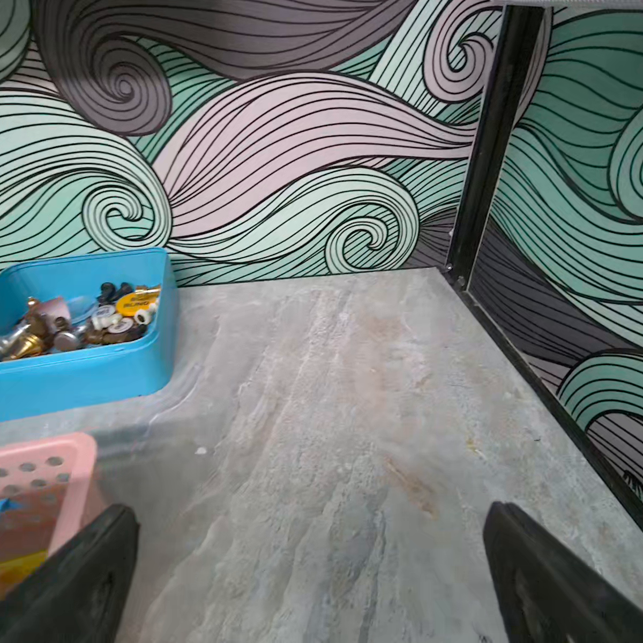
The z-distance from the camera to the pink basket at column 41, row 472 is 218 mm.
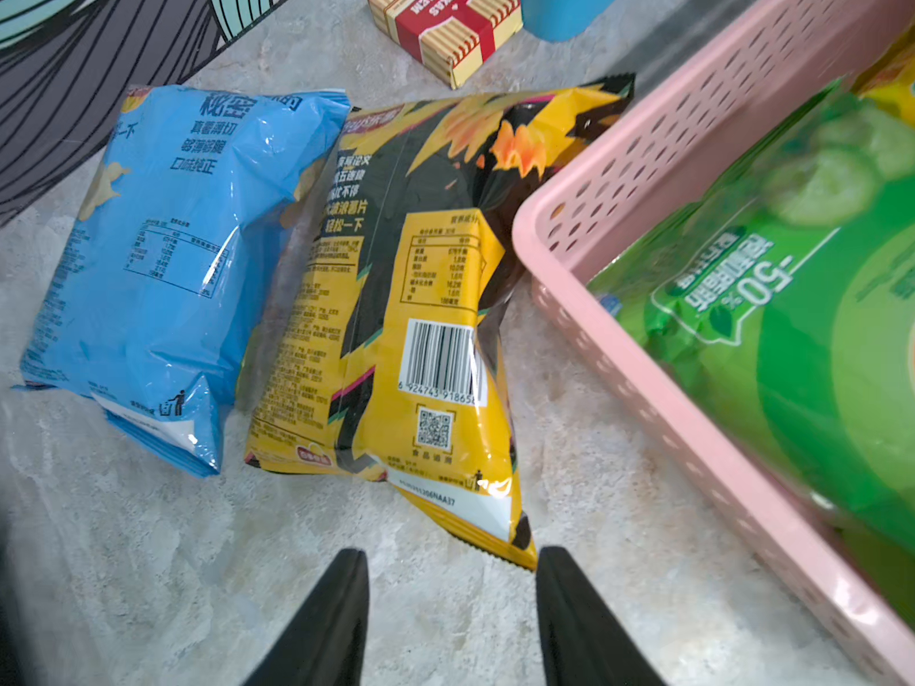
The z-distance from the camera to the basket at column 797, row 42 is 210 mm.
